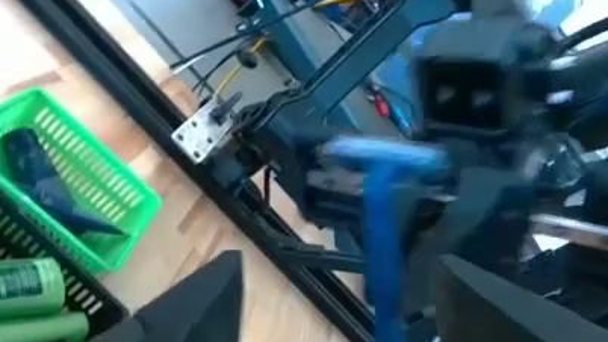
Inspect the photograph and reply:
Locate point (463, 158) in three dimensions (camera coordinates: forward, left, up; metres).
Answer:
(0.253, -0.082, 0.006)

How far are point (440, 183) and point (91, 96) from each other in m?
0.469

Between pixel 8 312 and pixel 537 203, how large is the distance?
0.310 metres

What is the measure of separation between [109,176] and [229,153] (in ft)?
0.630

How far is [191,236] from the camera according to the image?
56.6cm

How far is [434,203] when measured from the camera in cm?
24.3

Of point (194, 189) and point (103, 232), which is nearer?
point (103, 232)

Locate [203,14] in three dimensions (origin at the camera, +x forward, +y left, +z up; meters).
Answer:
(3.401, 0.696, 1.078)

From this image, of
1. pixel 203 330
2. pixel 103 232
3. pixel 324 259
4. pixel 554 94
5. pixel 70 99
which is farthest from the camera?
pixel 324 259

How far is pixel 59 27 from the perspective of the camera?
585 mm

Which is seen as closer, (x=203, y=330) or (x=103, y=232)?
(x=203, y=330)

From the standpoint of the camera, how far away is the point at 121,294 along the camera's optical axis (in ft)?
1.436

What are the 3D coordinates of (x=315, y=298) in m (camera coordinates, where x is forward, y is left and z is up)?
(0.687, -0.016, -0.181)

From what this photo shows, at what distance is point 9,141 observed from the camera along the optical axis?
41.1 cm

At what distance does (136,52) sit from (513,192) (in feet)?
2.078

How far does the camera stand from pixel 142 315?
0.073 m

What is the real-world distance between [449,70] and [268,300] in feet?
1.451

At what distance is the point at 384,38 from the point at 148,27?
2385mm

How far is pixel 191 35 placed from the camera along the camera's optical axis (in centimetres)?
302.9

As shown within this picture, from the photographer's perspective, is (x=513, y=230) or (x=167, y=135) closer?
(x=513, y=230)

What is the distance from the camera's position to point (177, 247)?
1.759 ft

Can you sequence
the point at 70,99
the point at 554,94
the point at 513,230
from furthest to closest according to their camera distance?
the point at 70,99, the point at 554,94, the point at 513,230

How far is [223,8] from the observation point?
147.39 inches
